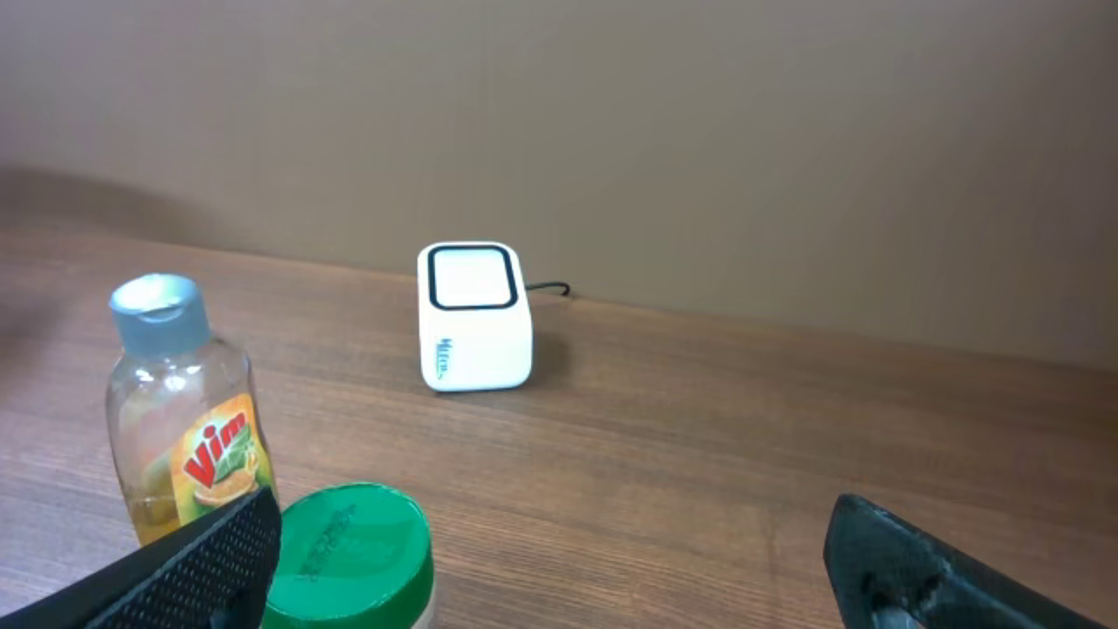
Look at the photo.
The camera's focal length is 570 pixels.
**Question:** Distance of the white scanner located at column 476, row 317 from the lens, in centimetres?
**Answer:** It's about 44.7 cm away.

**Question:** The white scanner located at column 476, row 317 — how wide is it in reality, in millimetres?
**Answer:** Maybe 85 mm.

